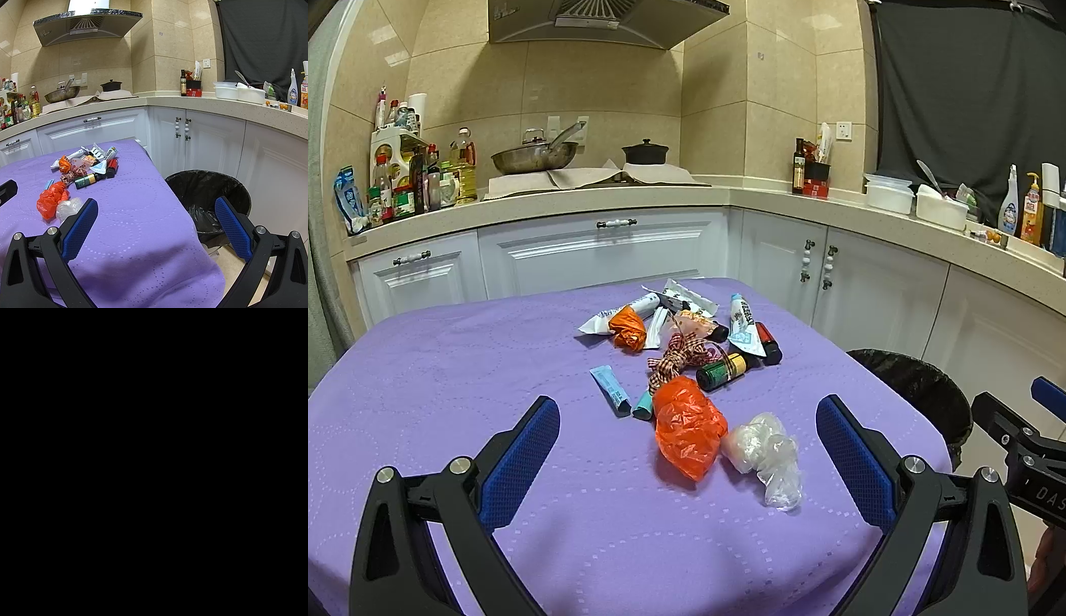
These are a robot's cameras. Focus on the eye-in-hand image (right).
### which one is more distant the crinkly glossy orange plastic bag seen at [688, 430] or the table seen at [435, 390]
The table.

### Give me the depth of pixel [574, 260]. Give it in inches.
~33.3 in.

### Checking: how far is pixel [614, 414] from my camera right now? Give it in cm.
~27.1 cm.

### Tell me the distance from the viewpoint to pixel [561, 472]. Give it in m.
~0.203 m.

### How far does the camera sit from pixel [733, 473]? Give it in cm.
~21.3 cm.

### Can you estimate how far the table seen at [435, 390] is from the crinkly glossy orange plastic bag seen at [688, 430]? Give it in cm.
~29.9 cm.

